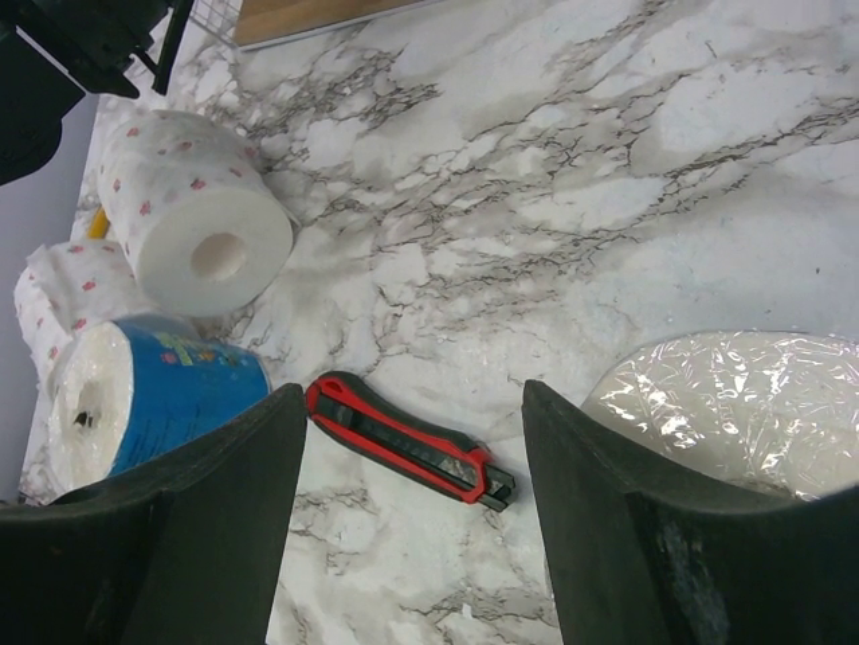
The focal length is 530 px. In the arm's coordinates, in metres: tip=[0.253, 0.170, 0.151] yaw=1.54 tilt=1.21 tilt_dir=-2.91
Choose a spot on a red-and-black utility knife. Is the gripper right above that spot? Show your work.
Red-and-black utility knife: at (439, 457)
Going straight down, the gripper lands at: (580, 422)
Gap right in the picture ≈ -0.074 m
Gap up in the picture ≈ -0.016 m
Picture right, in the arm's axes = (cos(yaw), sin(yaw)) = (cos(1.54), sin(1.54)) = (0.031, 1.000)
Picture up, in the arm's axes = (-sin(yaw), cos(yaw)) = (-1.000, 0.031)
Move = gap right · picture right + gap up · picture up = -0.074 · (0.031, 1.000) + (-0.016) · (-1.000, 0.031) = (0.014, -0.074) m
New position = tip + move = (0.253, 0.170) + (0.014, -0.074) = (0.267, 0.096) m
Distance to move = √(0.014² + (-0.074)²) = 0.075 m
Lined up (within 0.02 m)? 0.075 ≥ 0.02, so no
